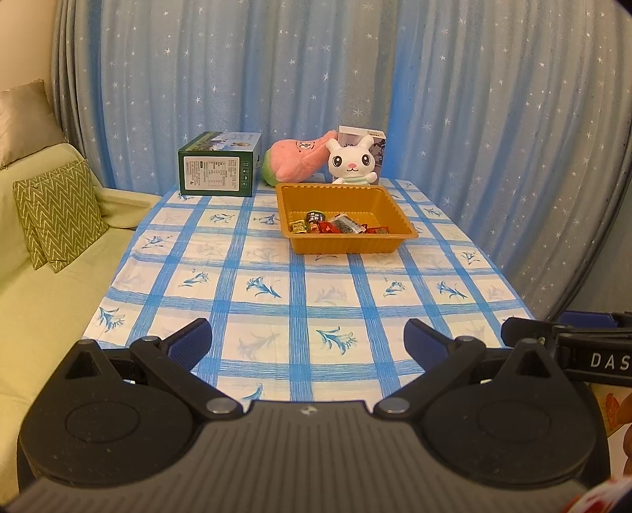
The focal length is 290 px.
Q1. distance camera the surface at (x=121, y=277)
A1. 454 mm.

Q2. distance camera the surface at (x=319, y=71)
A2. 907 mm.

Q3. distance camera the surface at (x=538, y=279)
A3. 1114 mm.

